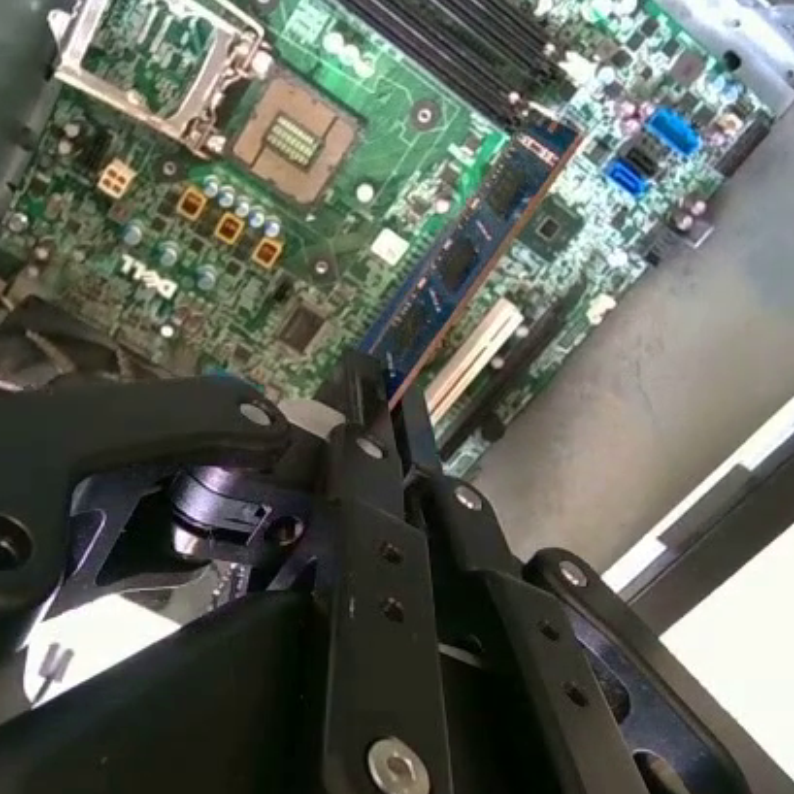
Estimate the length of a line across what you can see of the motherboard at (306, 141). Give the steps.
Physical size ≈ 25.0 cm
Edges: (60, 56), (657, 262)
Size in the image = √((657 - 60)² + (262 - 56)²) = 632 px
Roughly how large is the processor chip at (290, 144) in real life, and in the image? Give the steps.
Physical size ≈ 4.0 cm
Edges: (266, 182), (322, 98)
Size in the image = √((322 - 266)² + (182 - 98)²) = 101 px
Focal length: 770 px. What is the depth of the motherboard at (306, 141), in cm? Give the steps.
Depth = focal length × physical size / size in the image = 770 × 25.0 / 632 = 30.5 cm
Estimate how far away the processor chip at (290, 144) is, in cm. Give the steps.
Depth = focal length × physical size / size in the image = 770 × 4.0 / 101 = 30.5 cm
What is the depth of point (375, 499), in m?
0.109
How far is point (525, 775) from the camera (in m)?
0.075
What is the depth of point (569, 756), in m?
0.071
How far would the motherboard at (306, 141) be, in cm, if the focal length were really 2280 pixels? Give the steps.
Depth = focal length × physical size / size in the image = 2280 × 25.0 / 632 = 90.2 cm
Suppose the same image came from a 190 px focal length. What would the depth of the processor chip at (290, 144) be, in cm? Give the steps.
Depth = focal length × physical size / size in the image = 190 × 4.0 / 101 = 7.5 cm
